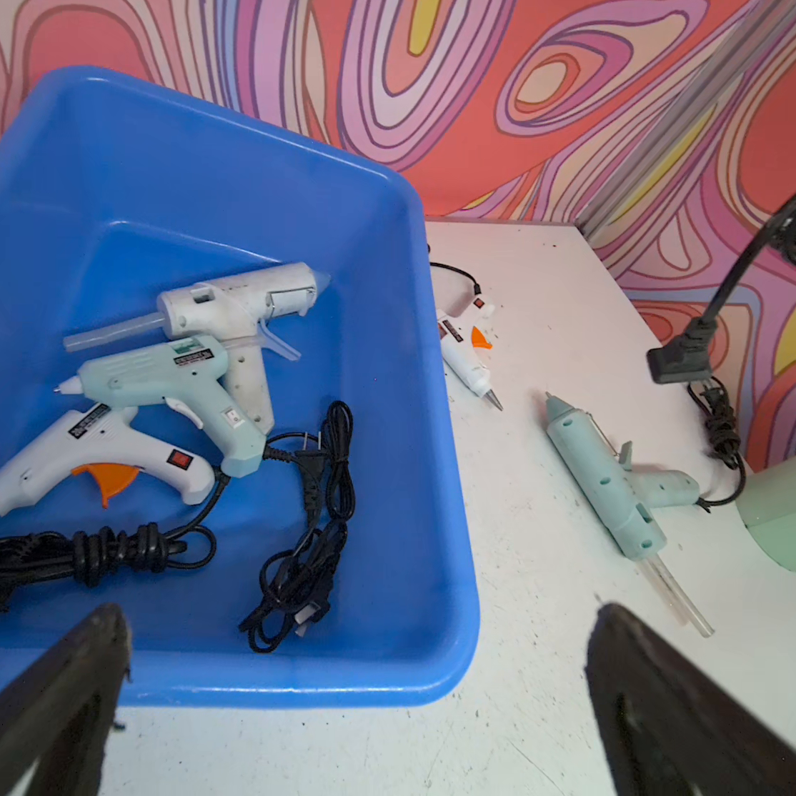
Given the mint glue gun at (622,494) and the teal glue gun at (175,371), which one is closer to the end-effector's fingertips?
teal glue gun
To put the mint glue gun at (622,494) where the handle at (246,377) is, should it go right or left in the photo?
left
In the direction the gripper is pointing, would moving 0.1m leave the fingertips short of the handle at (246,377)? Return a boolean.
True
